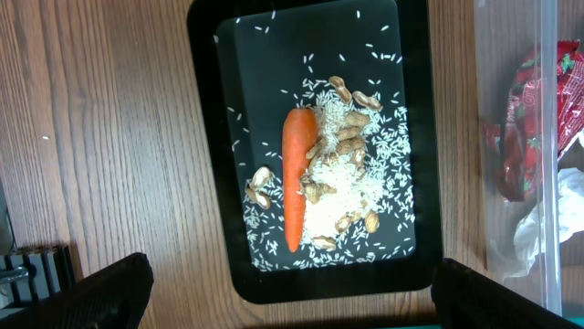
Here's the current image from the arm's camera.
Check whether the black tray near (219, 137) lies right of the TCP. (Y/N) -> N
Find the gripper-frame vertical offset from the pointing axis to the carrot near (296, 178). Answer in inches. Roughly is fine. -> 2in down
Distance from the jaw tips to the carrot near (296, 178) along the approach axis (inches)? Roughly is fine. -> 6in
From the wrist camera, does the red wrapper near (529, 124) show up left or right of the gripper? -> Right
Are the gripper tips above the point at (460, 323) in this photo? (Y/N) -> Y
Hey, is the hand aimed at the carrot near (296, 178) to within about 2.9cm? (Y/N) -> N
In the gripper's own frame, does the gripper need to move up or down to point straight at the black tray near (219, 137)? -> Down
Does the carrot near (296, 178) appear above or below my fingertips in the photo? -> Above
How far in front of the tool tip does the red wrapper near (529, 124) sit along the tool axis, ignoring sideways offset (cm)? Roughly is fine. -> 15cm
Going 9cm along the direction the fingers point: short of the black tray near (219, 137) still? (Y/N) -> Y
